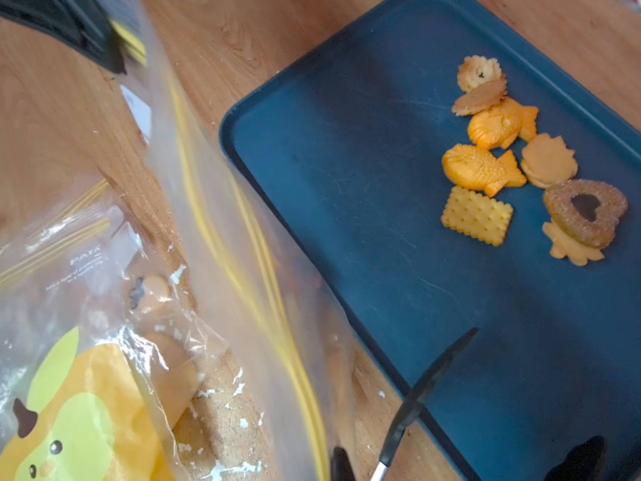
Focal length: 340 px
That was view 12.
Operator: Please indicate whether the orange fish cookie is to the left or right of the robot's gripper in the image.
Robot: right
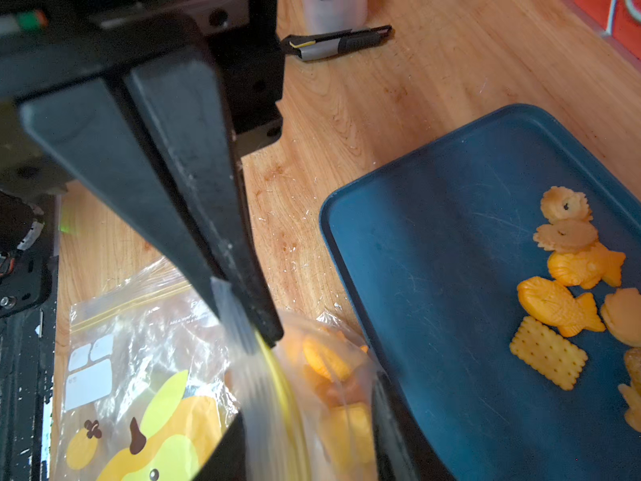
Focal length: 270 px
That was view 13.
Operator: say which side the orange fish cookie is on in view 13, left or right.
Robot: right
